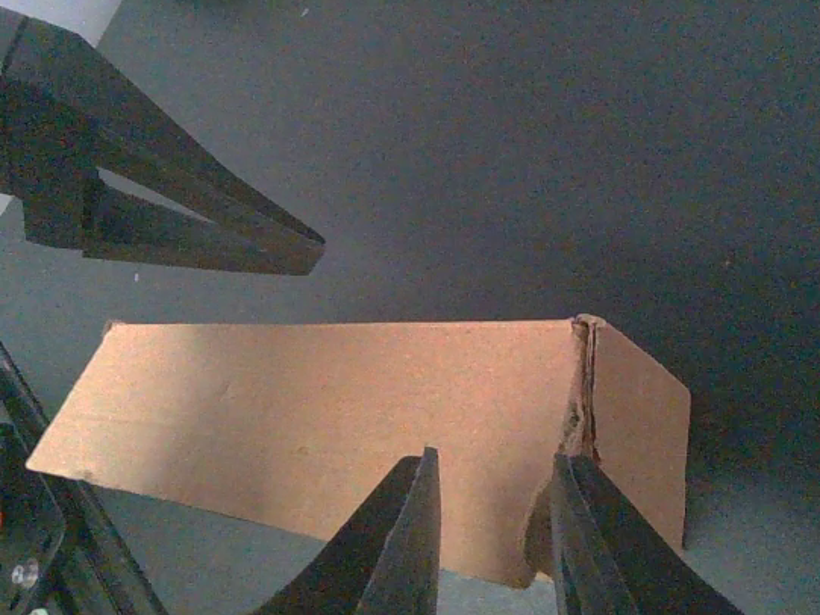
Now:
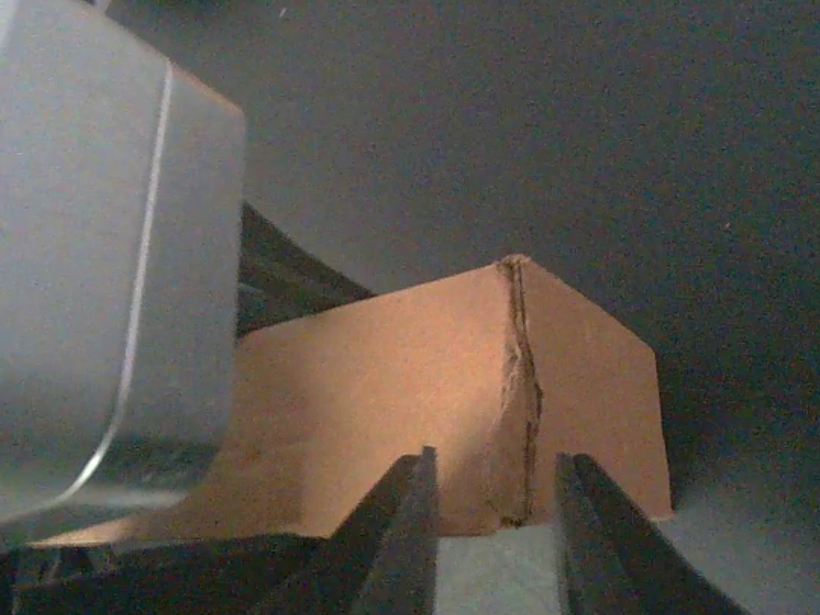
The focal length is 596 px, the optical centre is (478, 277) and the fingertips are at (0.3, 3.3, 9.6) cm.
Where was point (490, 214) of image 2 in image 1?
[504, 230]
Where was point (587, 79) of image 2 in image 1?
[603, 104]
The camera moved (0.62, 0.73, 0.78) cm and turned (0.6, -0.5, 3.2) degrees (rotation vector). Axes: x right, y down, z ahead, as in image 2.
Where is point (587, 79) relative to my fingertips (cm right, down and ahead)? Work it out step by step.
Same point in image 1: (603, 104)
Lens distortion: small
Without the rotation = (603, 104) rotated by (-0.6, 0.5, -3.2) degrees = (598, 104)
Parallax in y = 104 - 79 = 25 px
Pixels from centre = 104 - 277 = -173 px
Depth = (focal length * move down - pixels from centre * move ahead) / parallax = (596 * 0.73 - (-173) * 0.78) / 25 = (435.08 - (-134.94)) / 25 = 570.02 / 25 = 22.8 cm
Right of the camera = (x - centre x) * depth / focal length = (587 - 478) * 22.8 / 596 = 4.2 cm
Down from the camera = (y - centre y) * depth / focal length = (79 - 277) * 22.8 / 596 = -7.6 cm
From the fingertips = (right, down, depth) - fingertips = (4.2, -7.6, 22.8) - (0.3, 3.3, 9.6) = (3.9, -10.9, 13.2) cm
Between the fingers? no
